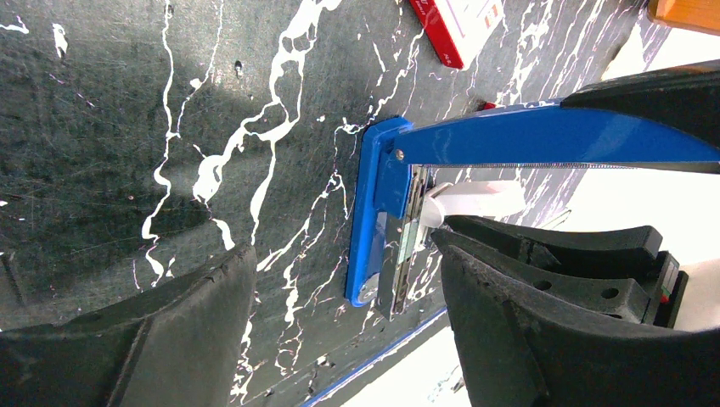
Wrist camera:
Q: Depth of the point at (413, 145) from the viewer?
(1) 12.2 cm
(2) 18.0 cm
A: 2
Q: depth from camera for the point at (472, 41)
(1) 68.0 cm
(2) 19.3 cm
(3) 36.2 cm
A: 2
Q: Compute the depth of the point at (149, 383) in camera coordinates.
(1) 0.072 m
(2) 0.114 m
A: 1
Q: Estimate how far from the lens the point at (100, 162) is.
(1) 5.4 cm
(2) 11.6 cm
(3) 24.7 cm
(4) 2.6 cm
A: 2
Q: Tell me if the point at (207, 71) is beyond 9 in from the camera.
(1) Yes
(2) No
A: 2
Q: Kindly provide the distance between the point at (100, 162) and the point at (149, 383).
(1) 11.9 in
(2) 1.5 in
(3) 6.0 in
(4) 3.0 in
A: 4
